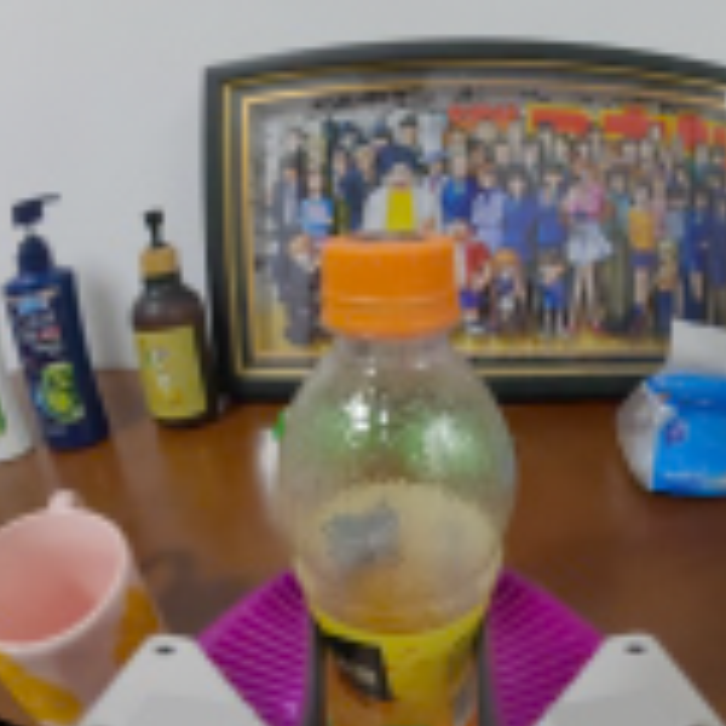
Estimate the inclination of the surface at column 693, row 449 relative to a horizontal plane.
66°

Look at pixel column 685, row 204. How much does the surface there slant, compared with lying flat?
80°

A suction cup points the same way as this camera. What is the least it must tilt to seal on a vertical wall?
21°

